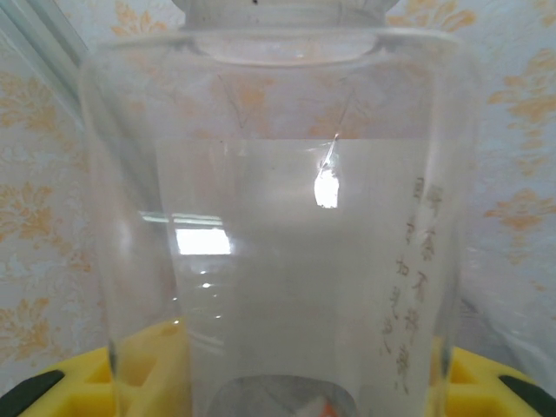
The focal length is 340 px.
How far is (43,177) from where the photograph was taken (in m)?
0.29

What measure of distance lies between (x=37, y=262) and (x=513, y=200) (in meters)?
0.42

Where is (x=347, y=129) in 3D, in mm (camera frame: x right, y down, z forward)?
(38, -41, 176)

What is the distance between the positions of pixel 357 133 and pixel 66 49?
0.27 metres

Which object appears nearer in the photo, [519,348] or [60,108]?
[519,348]

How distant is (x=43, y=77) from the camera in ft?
0.97

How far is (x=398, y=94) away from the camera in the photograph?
17.1 centimetres

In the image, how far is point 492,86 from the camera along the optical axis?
0.24 meters

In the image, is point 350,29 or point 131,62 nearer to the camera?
point 350,29

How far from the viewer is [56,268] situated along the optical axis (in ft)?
0.97

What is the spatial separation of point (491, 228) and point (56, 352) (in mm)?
418

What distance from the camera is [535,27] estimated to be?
0.21m

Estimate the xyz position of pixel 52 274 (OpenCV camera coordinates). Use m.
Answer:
(-0.192, 0.057, 0.293)

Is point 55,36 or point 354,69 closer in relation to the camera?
point 354,69

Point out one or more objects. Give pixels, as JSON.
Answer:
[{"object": "clear bottle", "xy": [278, 216]}]

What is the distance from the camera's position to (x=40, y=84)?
0.30 metres

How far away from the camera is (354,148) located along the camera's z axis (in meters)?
0.18

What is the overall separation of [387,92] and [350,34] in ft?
0.11
